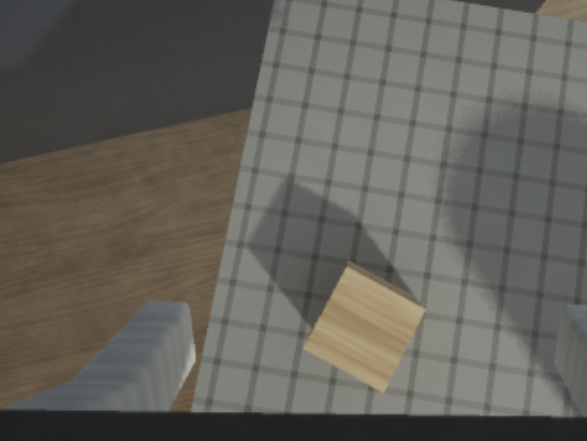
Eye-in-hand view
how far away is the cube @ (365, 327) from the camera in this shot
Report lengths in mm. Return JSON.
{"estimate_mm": 169}

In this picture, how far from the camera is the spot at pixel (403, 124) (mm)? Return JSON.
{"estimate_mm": 198}

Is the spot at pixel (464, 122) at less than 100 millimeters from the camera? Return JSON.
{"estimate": false}

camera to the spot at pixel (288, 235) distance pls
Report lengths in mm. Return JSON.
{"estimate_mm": 204}

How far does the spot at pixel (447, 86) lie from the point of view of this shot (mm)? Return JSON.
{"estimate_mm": 195}

